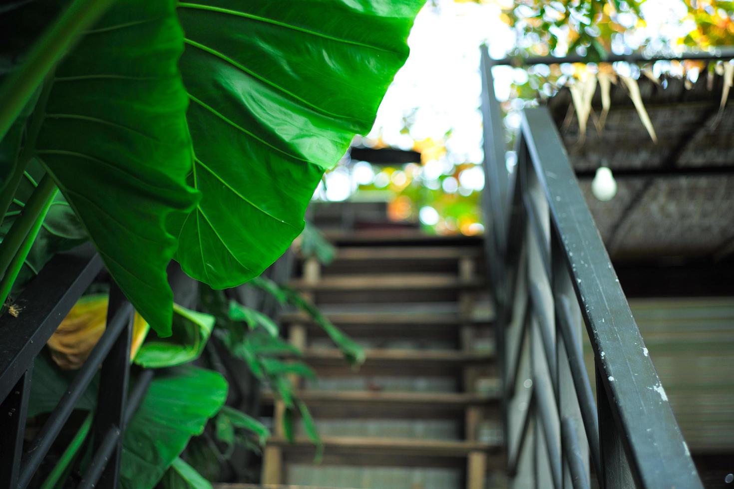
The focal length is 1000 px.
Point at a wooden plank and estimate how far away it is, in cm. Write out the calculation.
Position in the image: (392, 397)
Edge pixels: (262, 397), (498, 399)
Span in pixels = √((498 - 262)² + (399 - 397)²) = 236 px
Actual span ≈ 90.2 cm
Distance from the camera = focal length × actual span / span in pixels = 1000 × 90.2 / 236 = 382.2 cm
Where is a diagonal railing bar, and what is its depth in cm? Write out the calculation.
Position in the image: (579, 380)
Edge pixels: (560, 297), (599, 473)
Span in pixels = √((599 - 560)² + (473 - 297)²) = 180 px
Actual span ≈ 38.6 cm
Distance from the camera = focal length × actual span / span in pixels = 1000 × 38.6 / 180 = 214.4 cm
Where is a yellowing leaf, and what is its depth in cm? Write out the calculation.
Position in the image: (87, 332)
Edge pixels: (48, 347), (137, 313)
Span in pixels = √((137 - 48)² + (347 - 313)²) = 95 px
Actual span ≈ 21.8 cm
Distance from the camera = focal length × actual span / span in pixels = 1000 × 21.8 / 95 = 229.5 cm
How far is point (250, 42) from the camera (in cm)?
192.2
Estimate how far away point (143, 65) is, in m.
1.66
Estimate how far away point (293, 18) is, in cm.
191.1
